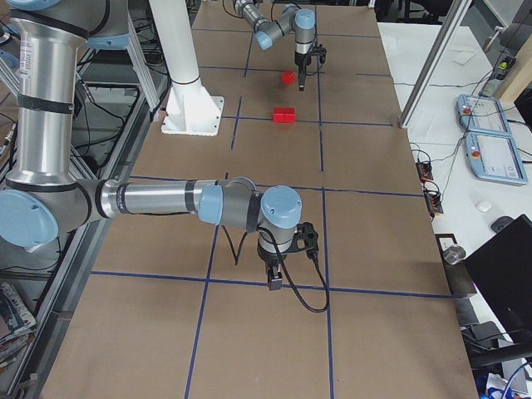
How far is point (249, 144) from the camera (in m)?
1.38
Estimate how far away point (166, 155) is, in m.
1.35
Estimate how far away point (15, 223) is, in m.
0.57
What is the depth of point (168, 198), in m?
0.71
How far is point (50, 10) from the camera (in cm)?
50.9
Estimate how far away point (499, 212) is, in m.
1.30
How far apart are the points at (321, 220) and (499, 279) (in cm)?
55.6
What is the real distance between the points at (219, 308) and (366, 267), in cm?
51.2
